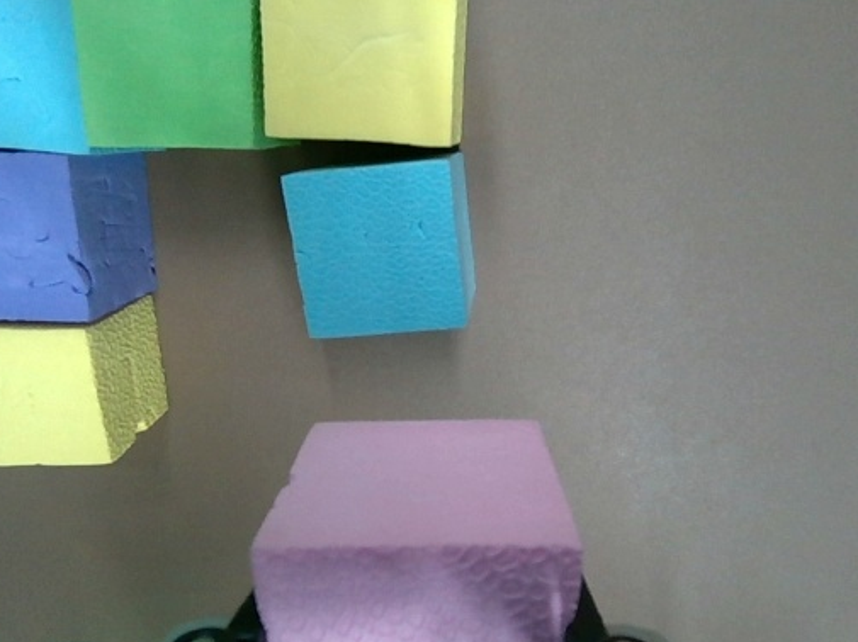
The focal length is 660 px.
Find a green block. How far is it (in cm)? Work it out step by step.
Pixel: (167, 29)
Endpoints: (79, 58), (258, 37)
Size in the image = sqrt((258 - 79)^2 + (58 - 37)^2) = 180 px
Physical size: about 6.0 cm
Distance = focal length * physical size / size in the image = 660 * 6.0 / 180 = 22.0 cm
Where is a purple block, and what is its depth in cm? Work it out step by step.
Pixel: (31, 236)
Endpoints: (38, 153), (38, 320)
Size in the image = 320 - 153 = 167 px
Physical size: about 6.0 cm
Distance = focal length * physical size / size in the image = 660 * 6.0 / 167 = 23.7 cm
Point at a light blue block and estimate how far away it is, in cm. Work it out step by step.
Pixel: (383, 231)
Endpoints: (372, 166), (392, 332)
Size in the image = sqrt((392 - 372)^2 + (332 - 166)^2) = 167 px
Physical size: about 5.8 cm
Distance = focal length * physical size / size in the image = 660 * 5.8 / 167 = 22.9 cm
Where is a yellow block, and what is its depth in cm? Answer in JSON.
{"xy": [34, 393], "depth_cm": 25.4}
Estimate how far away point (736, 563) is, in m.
0.332
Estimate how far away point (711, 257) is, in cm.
28.2
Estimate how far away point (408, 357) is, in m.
0.305
